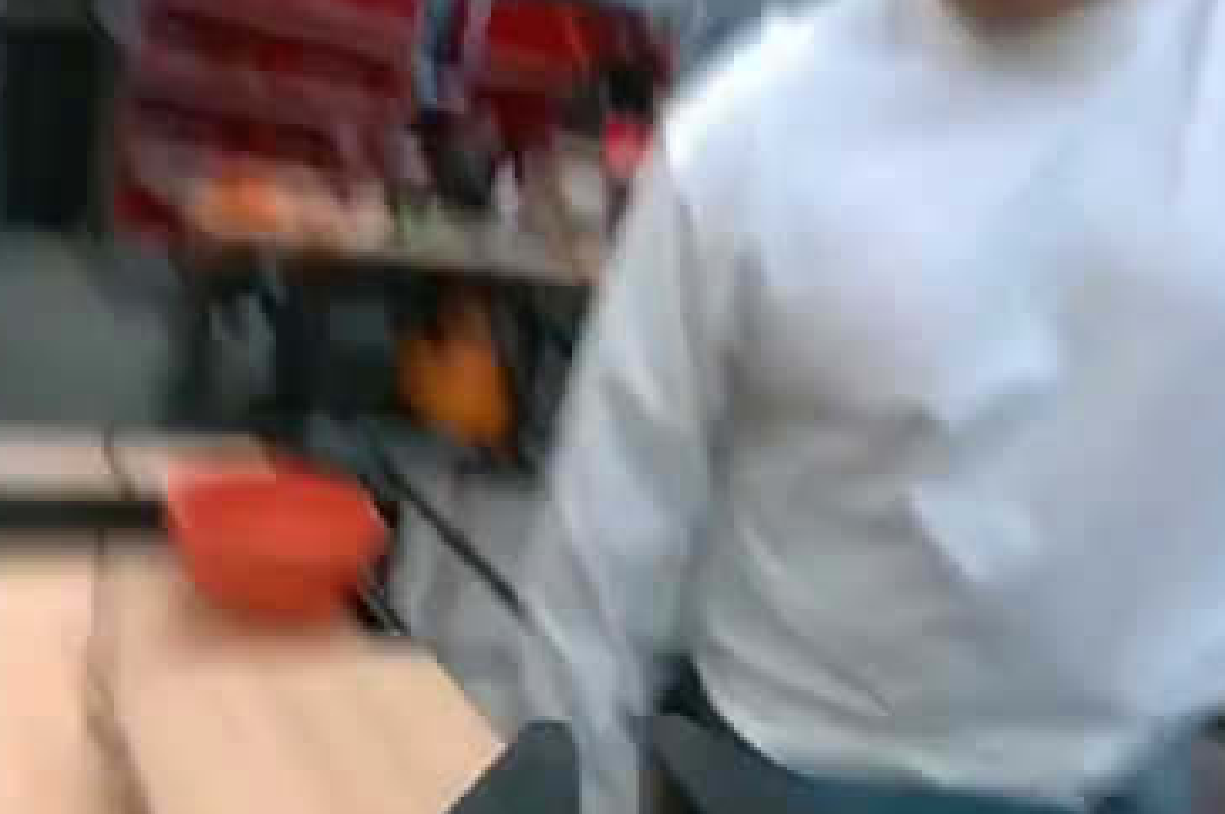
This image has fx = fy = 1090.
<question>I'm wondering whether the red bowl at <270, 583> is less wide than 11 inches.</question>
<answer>Yes</answer>
